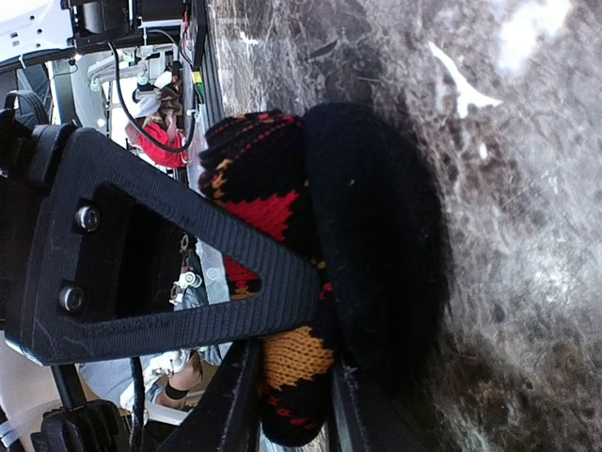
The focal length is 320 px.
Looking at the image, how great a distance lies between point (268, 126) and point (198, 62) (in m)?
0.30

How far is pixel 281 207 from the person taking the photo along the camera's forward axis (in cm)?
7.6

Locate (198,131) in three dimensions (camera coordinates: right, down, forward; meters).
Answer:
(-0.113, -0.115, 0.368)

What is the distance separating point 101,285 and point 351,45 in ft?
0.29

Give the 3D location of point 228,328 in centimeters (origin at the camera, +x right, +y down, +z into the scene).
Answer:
(-1.5, 2.4, 7.2)

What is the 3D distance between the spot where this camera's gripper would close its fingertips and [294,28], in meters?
0.10

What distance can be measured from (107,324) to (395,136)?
0.255 feet

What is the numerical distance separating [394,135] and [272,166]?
2.8 cm

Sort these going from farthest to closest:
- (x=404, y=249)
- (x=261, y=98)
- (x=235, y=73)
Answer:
1. (x=235, y=73)
2. (x=261, y=98)
3. (x=404, y=249)

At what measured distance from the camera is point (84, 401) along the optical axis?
89 millimetres

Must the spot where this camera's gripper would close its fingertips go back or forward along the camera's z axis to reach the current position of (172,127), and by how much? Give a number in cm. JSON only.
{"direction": "forward", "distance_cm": 56.3}

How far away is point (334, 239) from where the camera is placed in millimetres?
64

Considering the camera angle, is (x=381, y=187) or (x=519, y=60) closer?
(x=519, y=60)

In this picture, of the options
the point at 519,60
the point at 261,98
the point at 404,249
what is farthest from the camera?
the point at 261,98

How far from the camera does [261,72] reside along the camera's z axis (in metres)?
0.14

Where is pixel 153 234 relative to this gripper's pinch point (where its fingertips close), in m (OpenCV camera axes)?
(-0.049, -0.027, 0.025)

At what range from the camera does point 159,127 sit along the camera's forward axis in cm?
63.7

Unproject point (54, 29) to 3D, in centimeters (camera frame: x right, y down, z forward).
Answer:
(-24.8, -20.6, 22.9)

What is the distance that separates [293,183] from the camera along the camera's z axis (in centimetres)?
7.5

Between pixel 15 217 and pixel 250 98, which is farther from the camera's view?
pixel 250 98

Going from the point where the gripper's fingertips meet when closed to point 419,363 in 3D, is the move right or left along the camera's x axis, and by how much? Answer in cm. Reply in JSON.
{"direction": "right", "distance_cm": 2.8}

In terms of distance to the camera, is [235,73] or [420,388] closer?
[420,388]

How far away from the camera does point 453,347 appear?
0.177 ft

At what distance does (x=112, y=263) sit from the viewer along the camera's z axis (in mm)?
80

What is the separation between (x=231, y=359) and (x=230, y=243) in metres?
0.03

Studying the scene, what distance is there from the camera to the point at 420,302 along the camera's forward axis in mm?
62

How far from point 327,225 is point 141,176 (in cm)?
4.9
